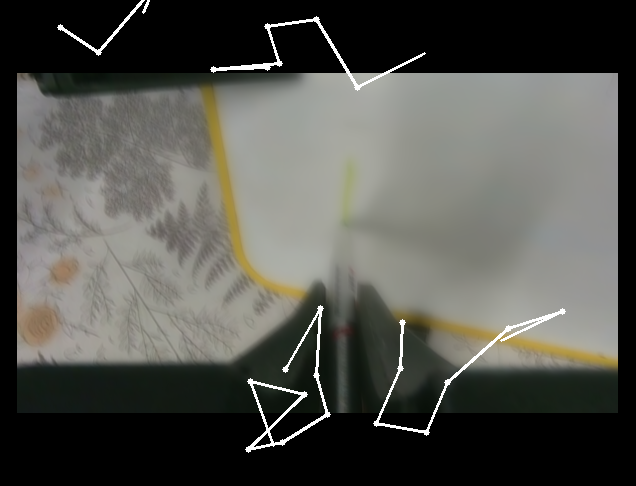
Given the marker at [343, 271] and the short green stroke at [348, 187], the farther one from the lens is the short green stroke.
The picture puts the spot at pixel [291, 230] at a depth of 22 cm.
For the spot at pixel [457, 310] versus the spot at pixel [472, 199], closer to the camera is the spot at pixel [472, 199].
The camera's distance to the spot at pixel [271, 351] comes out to 9 cm.
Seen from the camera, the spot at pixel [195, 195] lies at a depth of 31 cm.
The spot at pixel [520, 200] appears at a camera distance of 17 cm.
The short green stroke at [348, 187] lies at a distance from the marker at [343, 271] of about 5 cm.
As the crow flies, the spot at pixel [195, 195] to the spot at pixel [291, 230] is 12 cm.
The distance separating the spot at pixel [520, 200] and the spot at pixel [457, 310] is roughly 7 cm.
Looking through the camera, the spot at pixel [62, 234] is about 32 cm away.
